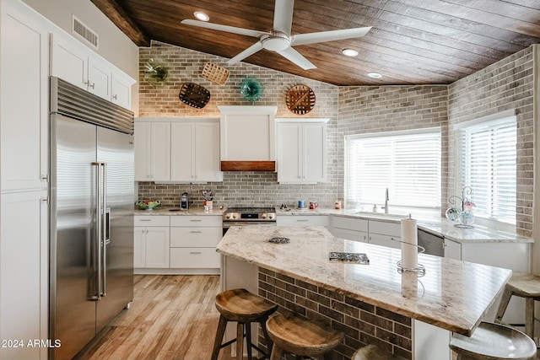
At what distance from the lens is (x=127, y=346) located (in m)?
2.48

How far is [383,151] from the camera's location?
15.1ft

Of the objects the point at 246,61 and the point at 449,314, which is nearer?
the point at 449,314

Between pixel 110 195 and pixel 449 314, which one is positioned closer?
pixel 449 314

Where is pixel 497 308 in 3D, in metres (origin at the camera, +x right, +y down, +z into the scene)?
(1.98, 1.12, 2.62)

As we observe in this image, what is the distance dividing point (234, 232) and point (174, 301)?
53.9 inches

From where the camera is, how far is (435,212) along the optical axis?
416cm

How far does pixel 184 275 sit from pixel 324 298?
9.96 feet

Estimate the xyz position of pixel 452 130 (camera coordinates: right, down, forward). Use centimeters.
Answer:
(240, -65, 396)

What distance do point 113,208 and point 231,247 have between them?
1286mm

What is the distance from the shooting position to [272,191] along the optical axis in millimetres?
4949

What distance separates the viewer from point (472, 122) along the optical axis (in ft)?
11.6

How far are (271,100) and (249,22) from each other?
1.66m

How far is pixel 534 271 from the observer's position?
106 inches

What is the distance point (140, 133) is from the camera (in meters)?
4.56

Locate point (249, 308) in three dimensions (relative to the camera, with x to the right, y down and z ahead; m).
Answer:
(-0.12, 0.78, 1.82)

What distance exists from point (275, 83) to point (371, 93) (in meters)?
1.51

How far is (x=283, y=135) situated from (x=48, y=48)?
3.10m

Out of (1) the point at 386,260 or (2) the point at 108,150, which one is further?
(2) the point at 108,150

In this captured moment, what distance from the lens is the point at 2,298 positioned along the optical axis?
5.49 ft

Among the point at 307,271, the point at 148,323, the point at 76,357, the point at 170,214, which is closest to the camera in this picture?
the point at 307,271

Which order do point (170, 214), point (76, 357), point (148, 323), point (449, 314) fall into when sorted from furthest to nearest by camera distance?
1. point (170, 214)
2. point (148, 323)
3. point (76, 357)
4. point (449, 314)

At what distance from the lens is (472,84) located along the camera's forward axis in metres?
3.57
